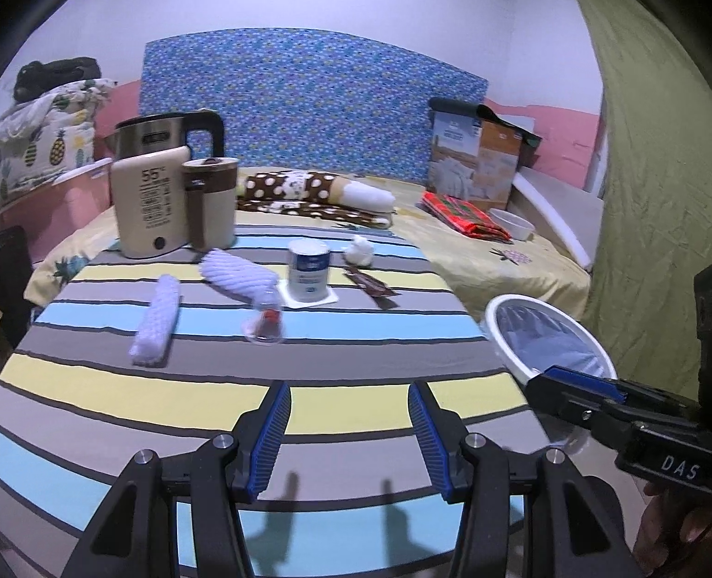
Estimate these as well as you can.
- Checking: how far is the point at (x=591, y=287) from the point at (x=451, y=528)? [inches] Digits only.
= 43.8
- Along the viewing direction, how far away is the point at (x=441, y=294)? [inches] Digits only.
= 15.1
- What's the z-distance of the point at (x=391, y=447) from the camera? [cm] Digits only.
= 17.9
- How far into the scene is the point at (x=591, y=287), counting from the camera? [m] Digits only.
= 0.820
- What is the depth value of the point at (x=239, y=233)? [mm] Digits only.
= 453
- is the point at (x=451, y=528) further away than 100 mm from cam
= yes
